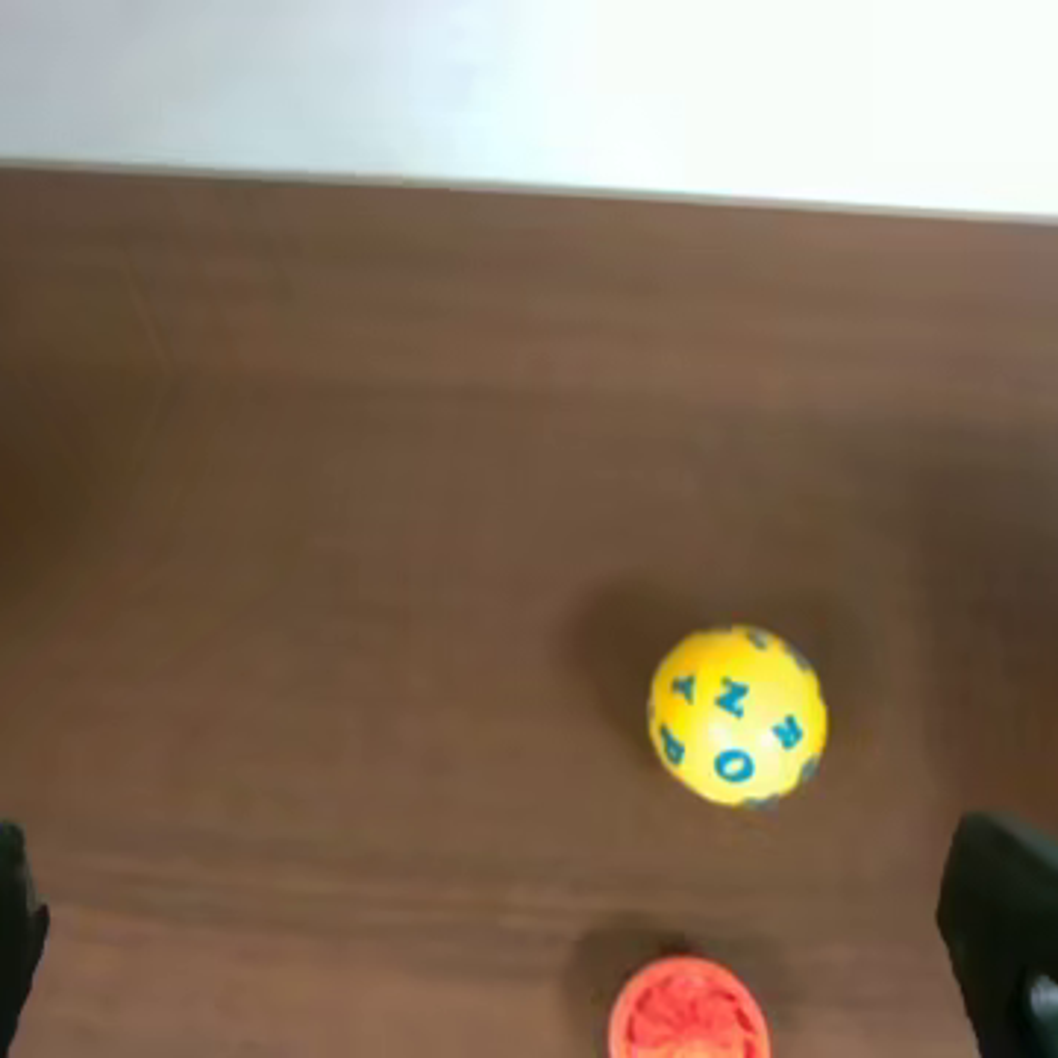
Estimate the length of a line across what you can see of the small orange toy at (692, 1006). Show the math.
Real size: about 4.7 cm
Edge pixels: (615, 1006), (756, 1006)
Apparent size = 756 - 615 = 141 px
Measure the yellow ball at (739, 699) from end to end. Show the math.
Real size: about 6.2 cm
Edge pixels: (739, 627), (739, 803)
Apparent size = 803 - 627 = 176 px
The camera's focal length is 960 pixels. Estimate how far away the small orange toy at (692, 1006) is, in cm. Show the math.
Depth = focal length * real size / apparent size = 960 * 4.7 / 141 = 32.0 cm
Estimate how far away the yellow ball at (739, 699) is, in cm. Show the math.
Depth = focal length * real size / apparent size = 960 * 6.2 / 176 = 33.8 cm
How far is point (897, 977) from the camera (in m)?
0.345
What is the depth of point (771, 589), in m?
0.425
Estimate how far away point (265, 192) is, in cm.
55.9
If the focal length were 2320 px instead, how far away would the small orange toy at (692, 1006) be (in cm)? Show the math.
Depth = focal length * real size / apparent size = 2320 * 4.7 / 141 = 77.3 cm
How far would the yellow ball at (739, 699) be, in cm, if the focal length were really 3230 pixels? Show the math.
Depth = focal length * real size / apparent size = 3230 * 6.2 / 176 = 113.8 cm
